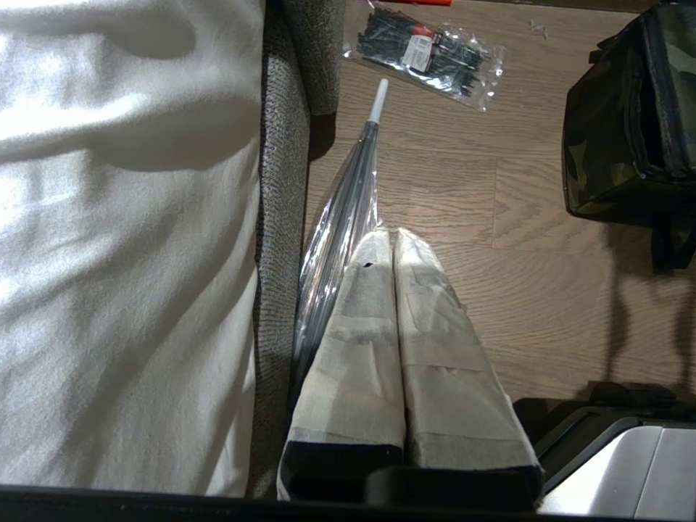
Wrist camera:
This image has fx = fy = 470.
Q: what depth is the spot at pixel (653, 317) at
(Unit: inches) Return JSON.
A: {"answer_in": 25.7}
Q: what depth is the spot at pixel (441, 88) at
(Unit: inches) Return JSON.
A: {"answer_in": 27.3}
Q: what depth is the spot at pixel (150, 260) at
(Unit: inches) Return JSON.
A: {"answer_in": 6.6}
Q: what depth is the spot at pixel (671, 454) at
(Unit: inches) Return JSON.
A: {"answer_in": 14.9}
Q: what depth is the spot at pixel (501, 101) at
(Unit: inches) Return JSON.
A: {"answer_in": 27.1}
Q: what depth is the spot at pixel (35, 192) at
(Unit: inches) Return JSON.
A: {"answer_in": 4.7}
